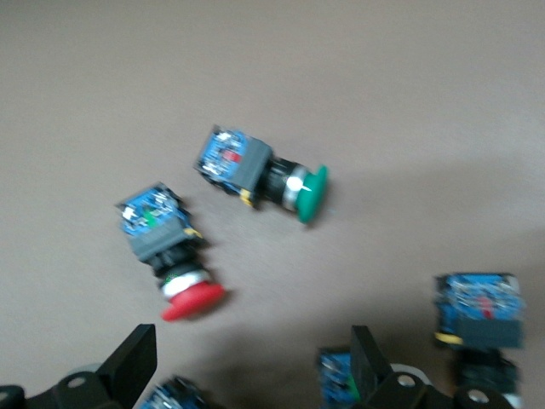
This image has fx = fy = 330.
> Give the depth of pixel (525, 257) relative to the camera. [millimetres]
Its depth is about 209 millimetres.
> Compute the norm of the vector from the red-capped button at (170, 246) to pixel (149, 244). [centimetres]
About 1.2 centimetres.
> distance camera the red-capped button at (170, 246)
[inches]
Close to 7.6 inches.
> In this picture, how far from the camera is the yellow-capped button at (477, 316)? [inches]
Around 6.9 inches.
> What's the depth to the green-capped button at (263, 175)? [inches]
It's about 8.0 inches away.
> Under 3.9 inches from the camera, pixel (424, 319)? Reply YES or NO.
NO.
